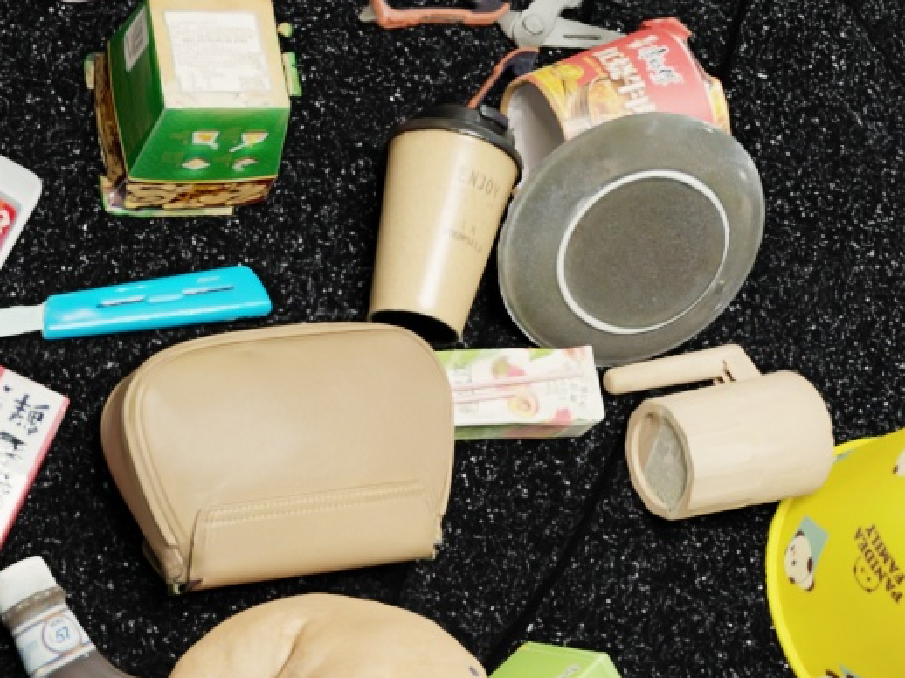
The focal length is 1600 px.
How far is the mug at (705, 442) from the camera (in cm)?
105.0
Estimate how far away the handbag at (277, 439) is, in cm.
94.1
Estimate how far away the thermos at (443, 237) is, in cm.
102.8
